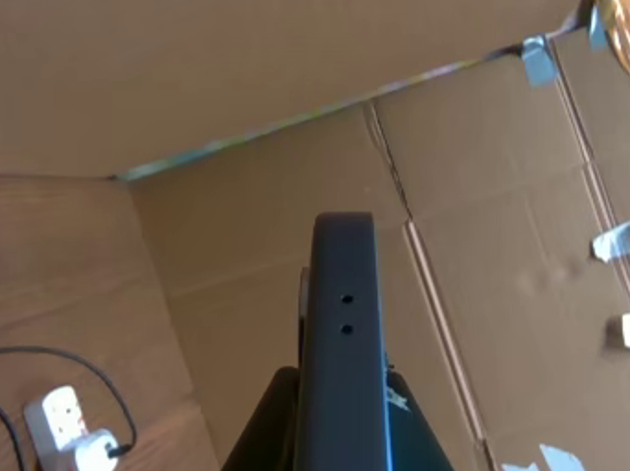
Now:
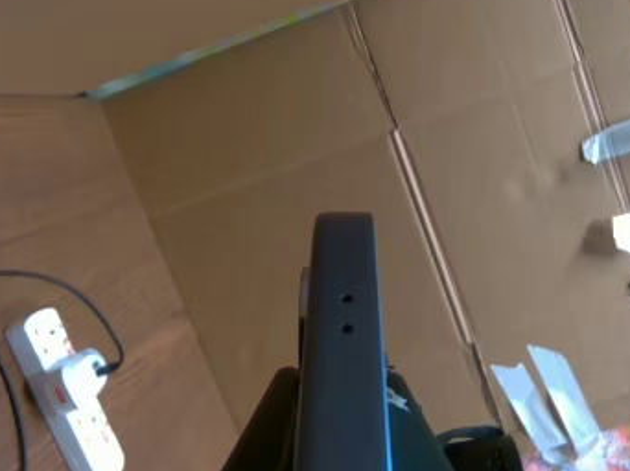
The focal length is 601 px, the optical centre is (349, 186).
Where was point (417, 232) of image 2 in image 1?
[429, 324]
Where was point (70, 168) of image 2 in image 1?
[97, 248]
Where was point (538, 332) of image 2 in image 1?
[552, 431]
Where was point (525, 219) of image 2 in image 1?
[537, 314]
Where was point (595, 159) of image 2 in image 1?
[606, 256]
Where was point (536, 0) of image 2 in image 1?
[547, 104]
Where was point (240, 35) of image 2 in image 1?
[266, 128]
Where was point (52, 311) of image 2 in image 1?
[70, 390]
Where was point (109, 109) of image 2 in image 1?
[136, 192]
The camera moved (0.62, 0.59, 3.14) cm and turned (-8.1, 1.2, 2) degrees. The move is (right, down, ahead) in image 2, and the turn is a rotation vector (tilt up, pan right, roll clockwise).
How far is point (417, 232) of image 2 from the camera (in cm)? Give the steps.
In image 1: (429, 324)
Lens distortion: small
Without the rotation = (429, 324) rotated by (8.1, -1.2, -2) degrees = (418, 234)
Shift in y = 234 − 232 = 2 px, too small to triangulate
Depth ≈ 97.3 cm
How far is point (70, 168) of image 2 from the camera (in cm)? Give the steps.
In image 1: (97, 248)
Lens distortion: small
Without the rotation = (97, 248) rotated by (8.1, -1.2, -2) degrees = (84, 172)
Shift in x = 84 − 70 = 14 px
Pixels from centre = 84 − 349 = -265 px
Depth = (focal length × move right − pixels from centre × move ahead) ÷ shift = (601 × 0.62 − (-265) × 3.14) ÷ 14 = (372.62 − (-832.1)) ÷ 14 = 1204.72 ÷ 14 = 86.1 cm
